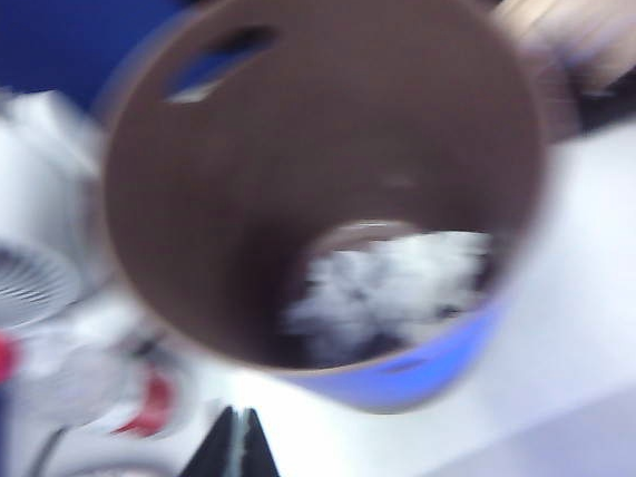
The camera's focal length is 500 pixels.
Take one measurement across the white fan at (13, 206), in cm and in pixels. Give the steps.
True span ≈ 20.1 cm
Opposite edges: (13, 94), (13, 327)
Span in the image = 327 − 94 = 233 px
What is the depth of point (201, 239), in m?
0.325
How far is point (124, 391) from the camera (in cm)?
41.3
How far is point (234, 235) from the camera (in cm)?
36.1
